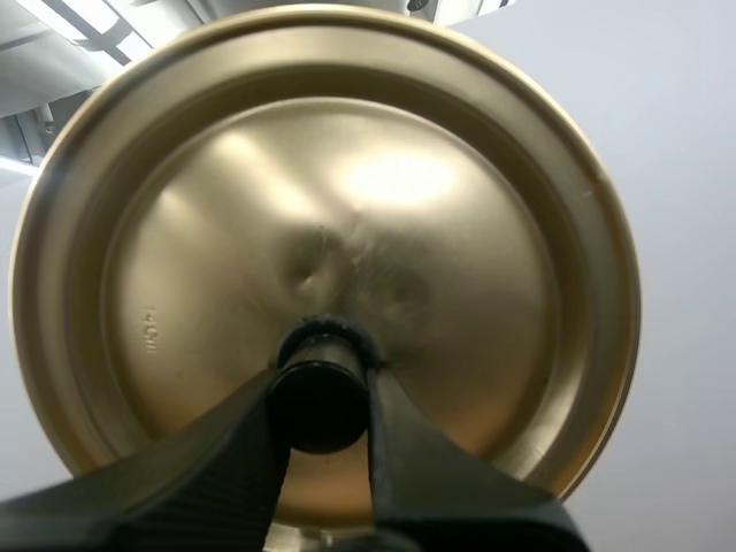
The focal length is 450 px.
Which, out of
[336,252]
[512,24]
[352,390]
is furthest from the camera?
[512,24]

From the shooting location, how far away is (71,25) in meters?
1.279

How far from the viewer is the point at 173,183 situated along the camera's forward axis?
0.153 m

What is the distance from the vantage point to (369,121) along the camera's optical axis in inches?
5.87

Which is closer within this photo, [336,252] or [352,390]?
[352,390]

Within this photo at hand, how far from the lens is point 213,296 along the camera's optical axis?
158 millimetres

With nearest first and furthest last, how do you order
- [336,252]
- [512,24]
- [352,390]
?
[352,390] < [336,252] < [512,24]

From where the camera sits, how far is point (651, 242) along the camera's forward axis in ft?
1.313

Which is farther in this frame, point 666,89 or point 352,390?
point 666,89

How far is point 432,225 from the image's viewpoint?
152 millimetres

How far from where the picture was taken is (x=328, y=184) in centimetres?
15.0

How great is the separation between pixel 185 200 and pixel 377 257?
0.069m

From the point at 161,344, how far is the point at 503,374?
12.4 cm

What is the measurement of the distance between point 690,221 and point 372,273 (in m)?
0.380

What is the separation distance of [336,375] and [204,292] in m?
0.070

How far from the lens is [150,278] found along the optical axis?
0.520 ft

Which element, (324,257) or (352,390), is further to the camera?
(324,257)

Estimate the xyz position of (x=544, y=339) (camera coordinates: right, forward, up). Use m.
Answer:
(0.060, 0.158, -0.023)

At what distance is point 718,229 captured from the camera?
1.313ft

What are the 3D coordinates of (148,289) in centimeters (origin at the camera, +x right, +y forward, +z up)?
(-8.1, 15.9, -0.5)

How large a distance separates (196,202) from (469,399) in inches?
4.69

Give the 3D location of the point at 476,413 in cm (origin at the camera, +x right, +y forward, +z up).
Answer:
(3.7, 16.3, -5.0)

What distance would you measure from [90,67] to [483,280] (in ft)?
6.155
